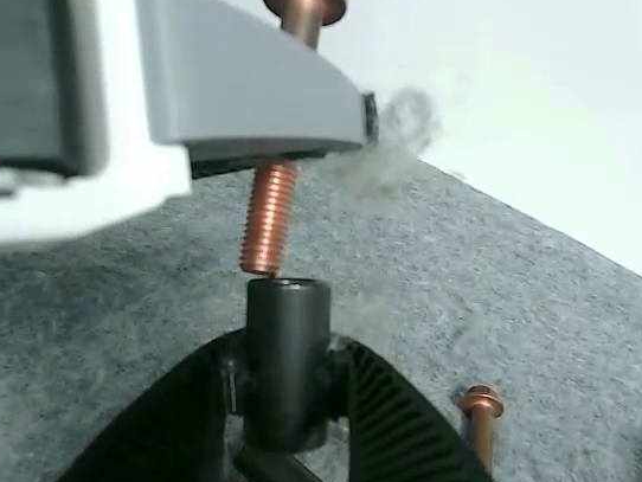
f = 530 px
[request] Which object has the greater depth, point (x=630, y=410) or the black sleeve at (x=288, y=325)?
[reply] It's point (x=630, y=410).
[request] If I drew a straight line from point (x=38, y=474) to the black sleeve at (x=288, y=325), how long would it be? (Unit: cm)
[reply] Approximately 14.3 cm.
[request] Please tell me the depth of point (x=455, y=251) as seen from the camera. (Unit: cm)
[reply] It's 38.8 cm away.
